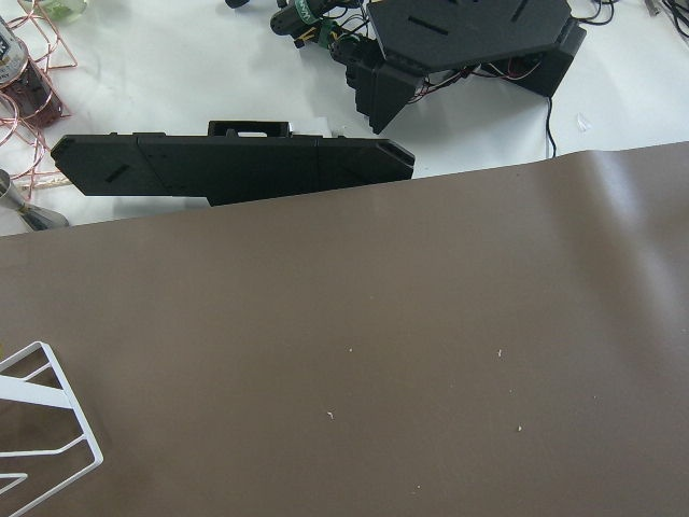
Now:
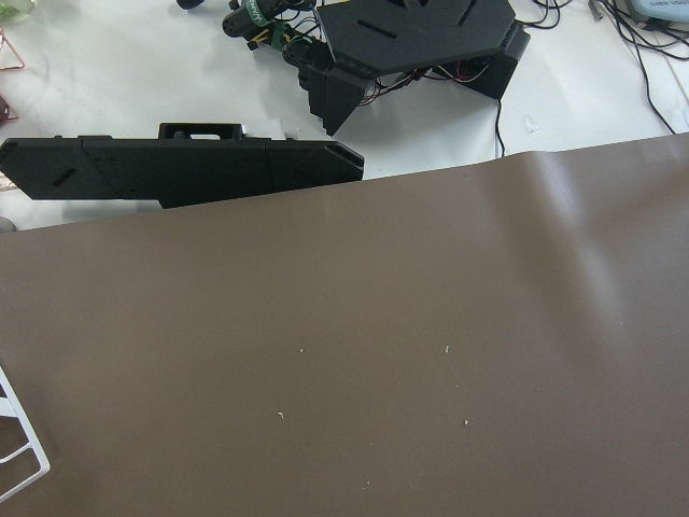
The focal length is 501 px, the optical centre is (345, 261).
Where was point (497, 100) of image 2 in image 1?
[548, 98]
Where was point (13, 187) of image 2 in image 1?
[66, 183]
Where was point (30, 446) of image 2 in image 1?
[85, 437]
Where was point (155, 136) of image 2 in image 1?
[205, 133]
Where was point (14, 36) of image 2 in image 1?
[67, 35]
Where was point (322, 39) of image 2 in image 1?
[370, 36]
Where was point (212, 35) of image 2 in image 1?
[259, 33]
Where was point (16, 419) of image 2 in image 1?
[71, 411]
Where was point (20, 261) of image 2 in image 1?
[76, 255]
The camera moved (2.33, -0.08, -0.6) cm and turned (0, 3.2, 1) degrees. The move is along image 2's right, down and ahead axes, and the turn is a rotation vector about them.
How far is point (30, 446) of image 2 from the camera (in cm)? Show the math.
Same point in image 1: (85, 437)
Lens distortion: small
Corrected for the turn = (85, 437) rotated by (0, -3.2, -1) degrees = (52, 447)
Shift in x = 52 − 30 = 22 px
Pixels from centre = 52 − 345 = -293 px
Depth = (focal length × move right − pixels from centre × move ahead) ÷ shift = (501 × 2.33 − (-293) × (-0.6)) ÷ 22 = (1167.33 − 175.8) ÷ 22 = 991.53 ÷ 22 = 45.1 cm
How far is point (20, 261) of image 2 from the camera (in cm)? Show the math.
Same point in image 1: (76, 255)
Lens distortion: small
Corrected for the turn = (76, 255) rotated by (0, -3.2, -1) degrees = (39, 260)
Shift in x = 39 − 20 = 19 px
Pixels from centre = 39 − 345 = -306 px
Depth = (focal length × move right − pixels from centre × move ahead) ÷ shift = (501 × 2.33 − (-306) × (-0.6)) ÷ 19 = (1167.33 − 183.6) ÷ 19 = 983.73 ÷ 19 = 51.8 cm
